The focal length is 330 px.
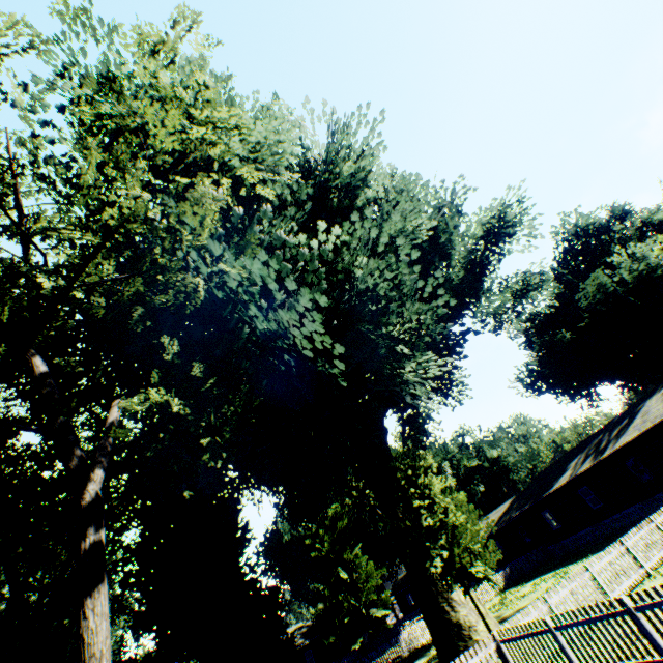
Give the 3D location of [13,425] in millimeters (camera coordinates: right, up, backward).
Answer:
(-8164, -2411, -8523)

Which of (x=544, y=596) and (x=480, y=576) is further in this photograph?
(x=480, y=576)

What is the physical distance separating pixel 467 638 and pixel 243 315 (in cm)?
1651

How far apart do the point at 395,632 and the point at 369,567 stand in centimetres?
720

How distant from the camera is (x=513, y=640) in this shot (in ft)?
31.3

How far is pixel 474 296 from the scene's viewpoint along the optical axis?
31.3 m

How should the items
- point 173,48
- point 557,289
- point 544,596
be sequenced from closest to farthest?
point 173,48 → point 544,596 → point 557,289

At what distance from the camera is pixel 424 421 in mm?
33125

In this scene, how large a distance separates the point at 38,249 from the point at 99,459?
5024 millimetres

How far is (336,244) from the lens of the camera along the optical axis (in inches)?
690

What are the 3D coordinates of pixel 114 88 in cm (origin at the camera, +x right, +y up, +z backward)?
(-506, 566, -773)

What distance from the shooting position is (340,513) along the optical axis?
151 feet

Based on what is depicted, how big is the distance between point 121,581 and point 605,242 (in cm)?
5664

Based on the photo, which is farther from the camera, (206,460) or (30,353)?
(206,460)

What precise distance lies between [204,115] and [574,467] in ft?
118

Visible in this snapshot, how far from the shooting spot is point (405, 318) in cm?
1549

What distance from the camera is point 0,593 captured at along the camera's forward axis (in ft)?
46.3

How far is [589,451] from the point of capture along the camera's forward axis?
28594mm

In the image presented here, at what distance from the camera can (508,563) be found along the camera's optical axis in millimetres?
40531

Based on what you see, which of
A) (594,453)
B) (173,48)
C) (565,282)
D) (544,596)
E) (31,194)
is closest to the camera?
(173,48)

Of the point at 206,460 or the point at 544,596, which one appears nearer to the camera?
the point at 206,460

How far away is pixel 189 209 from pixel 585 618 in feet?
43.4

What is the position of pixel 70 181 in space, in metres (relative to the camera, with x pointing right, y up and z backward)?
(-6.63, 3.81, -8.44)
